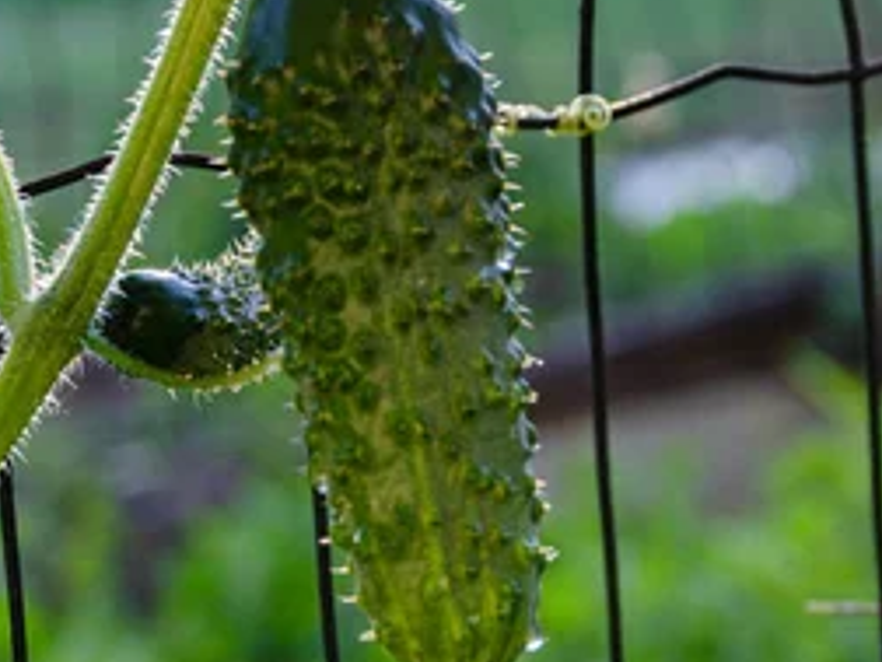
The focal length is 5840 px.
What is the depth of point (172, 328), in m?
0.767
